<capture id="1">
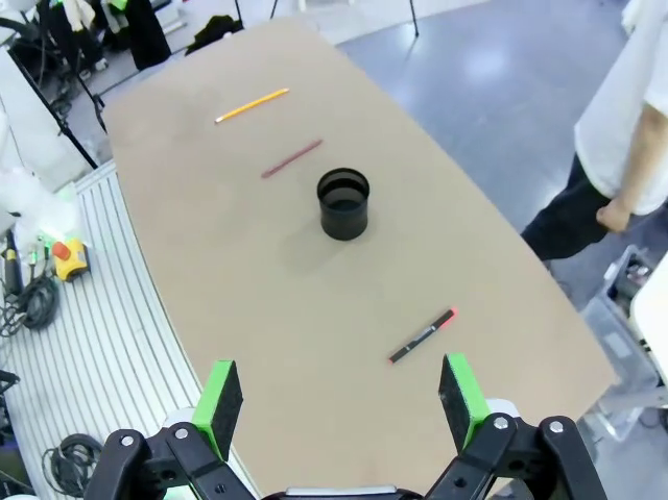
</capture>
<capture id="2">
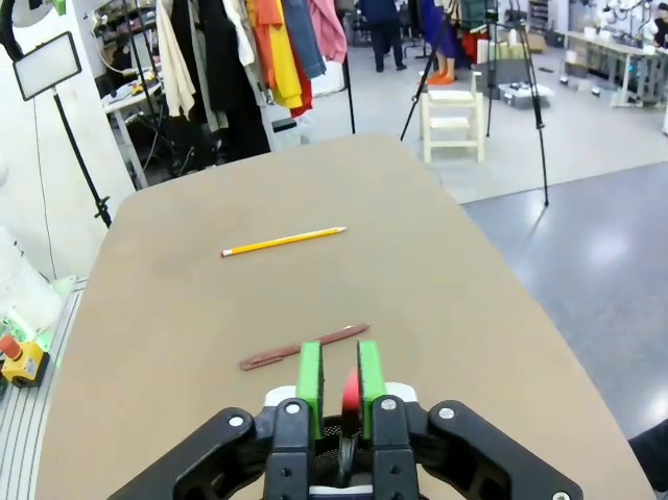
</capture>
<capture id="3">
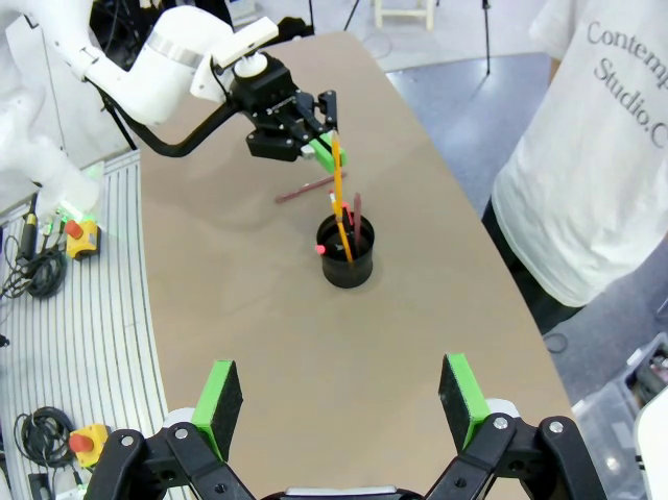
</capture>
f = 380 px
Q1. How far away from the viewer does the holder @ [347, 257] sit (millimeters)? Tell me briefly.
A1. Somewhere near 575 millimeters.

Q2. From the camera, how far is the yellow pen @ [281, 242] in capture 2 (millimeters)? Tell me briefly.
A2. Around 529 millimeters.

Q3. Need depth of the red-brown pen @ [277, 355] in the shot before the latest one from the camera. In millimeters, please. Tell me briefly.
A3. 384 millimeters or so.

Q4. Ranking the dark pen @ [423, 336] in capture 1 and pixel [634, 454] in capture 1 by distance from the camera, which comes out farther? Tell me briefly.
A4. It would be pixel [634, 454] in capture 1.

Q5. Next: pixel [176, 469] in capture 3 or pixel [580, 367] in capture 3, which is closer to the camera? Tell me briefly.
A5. Pixel [176, 469] in capture 3, I think.

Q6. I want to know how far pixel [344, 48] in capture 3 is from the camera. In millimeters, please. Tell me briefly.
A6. Approximately 890 millimeters.

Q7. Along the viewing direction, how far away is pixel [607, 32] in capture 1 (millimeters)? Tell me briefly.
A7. Pixel [607, 32] in capture 1 sits about 2368 millimeters away.

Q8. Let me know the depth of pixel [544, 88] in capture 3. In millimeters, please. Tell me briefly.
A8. Close to 2130 millimeters.

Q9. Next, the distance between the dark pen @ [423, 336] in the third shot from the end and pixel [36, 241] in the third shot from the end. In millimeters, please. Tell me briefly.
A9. Estimated: 935 millimeters.

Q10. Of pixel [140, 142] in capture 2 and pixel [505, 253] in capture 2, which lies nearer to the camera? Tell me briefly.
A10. Pixel [505, 253] in capture 2 is closer.

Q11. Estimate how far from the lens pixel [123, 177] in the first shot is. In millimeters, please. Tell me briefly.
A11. Roughly 740 millimeters.

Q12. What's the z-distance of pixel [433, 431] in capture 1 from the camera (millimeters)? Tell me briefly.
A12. That's 522 millimeters.

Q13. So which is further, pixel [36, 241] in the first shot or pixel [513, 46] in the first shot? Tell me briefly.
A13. Pixel [513, 46] in the first shot is more distant.

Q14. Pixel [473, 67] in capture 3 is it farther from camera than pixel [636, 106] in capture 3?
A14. Yes.

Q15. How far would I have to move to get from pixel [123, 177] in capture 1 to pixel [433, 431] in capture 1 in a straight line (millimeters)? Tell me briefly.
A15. roughly 788 millimeters

